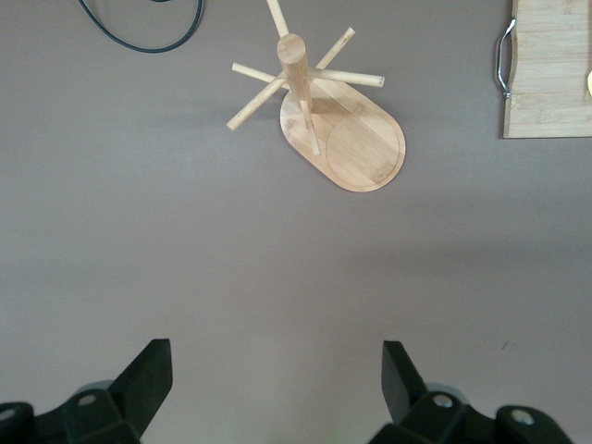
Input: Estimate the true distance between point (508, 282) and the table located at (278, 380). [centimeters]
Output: 44.5
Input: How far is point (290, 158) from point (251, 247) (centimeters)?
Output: 16.8
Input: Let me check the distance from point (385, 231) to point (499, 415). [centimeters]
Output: 52.5
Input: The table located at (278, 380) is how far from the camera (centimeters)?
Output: 66.5
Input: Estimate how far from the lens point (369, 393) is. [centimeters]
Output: 66.0
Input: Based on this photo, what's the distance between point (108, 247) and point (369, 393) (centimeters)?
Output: 54.5
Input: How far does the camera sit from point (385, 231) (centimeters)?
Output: 61.2
